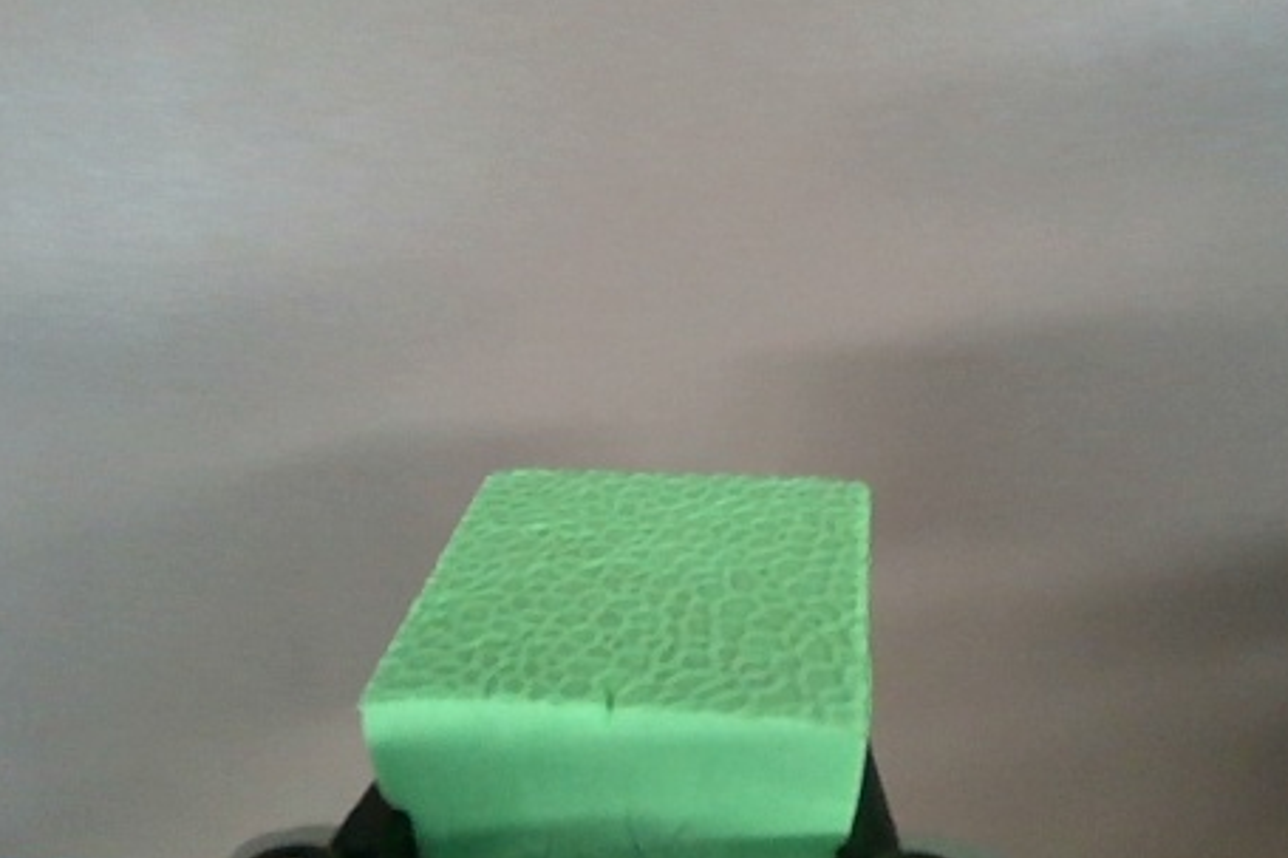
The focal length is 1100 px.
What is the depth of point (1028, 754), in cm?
32.3
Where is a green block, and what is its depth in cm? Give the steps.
Position in the image: (618, 703)
Edge pixels: (375, 767), (861, 767)
Span in pixels = 861 − 375 = 486 px
Physical span ≈ 5.6 cm
Distance from the camera = focal length × physical span / span in pixels = 1100 × 5.6 / 486 = 12.7 cm
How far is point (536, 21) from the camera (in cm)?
27.5
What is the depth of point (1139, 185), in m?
0.284
